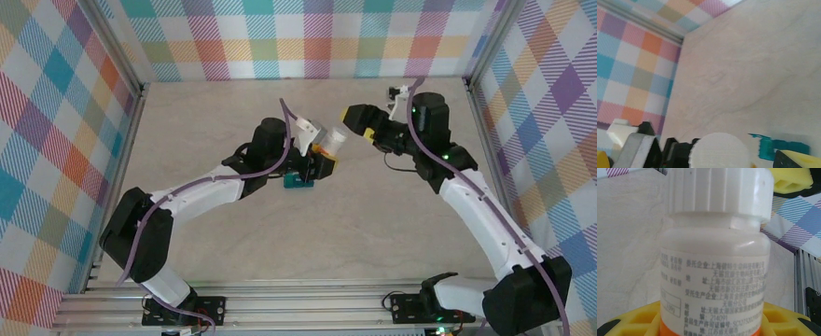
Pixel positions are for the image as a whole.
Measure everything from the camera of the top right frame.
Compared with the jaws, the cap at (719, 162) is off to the right.
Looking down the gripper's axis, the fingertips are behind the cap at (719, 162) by two centimetres.
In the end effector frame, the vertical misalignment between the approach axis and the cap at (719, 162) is three centimetres down.
